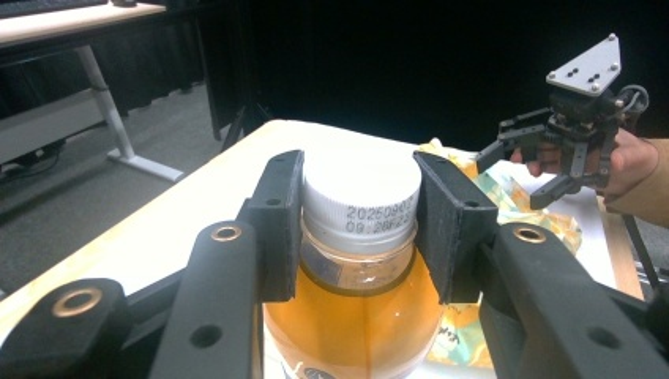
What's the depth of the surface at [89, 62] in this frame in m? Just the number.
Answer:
1.45
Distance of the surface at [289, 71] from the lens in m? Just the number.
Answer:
1.47
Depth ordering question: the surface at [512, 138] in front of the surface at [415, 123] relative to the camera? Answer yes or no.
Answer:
Yes.
